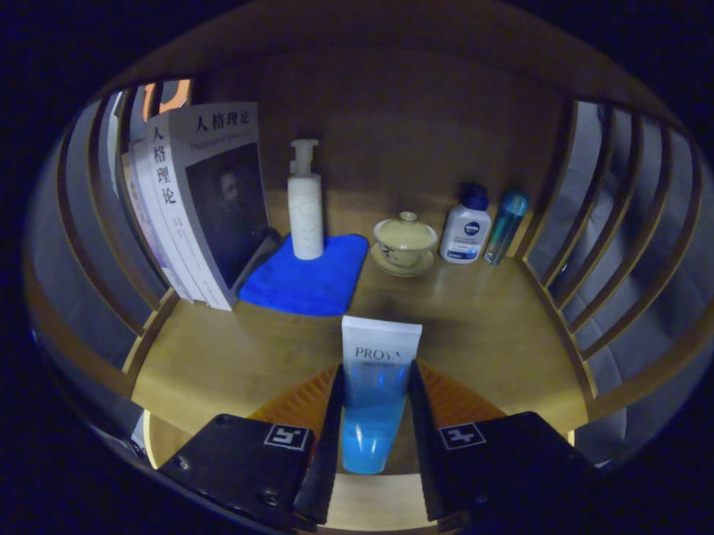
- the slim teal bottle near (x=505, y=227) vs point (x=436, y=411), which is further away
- the slim teal bottle near (x=505, y=227)
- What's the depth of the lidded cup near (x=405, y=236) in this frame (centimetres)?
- approx. 27.7 cm
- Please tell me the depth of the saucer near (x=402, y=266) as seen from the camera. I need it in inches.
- approx. 11.7 in
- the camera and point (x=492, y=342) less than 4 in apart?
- no
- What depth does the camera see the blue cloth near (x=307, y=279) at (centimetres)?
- approx. 28.1 cm
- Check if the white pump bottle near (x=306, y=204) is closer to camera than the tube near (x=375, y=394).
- no
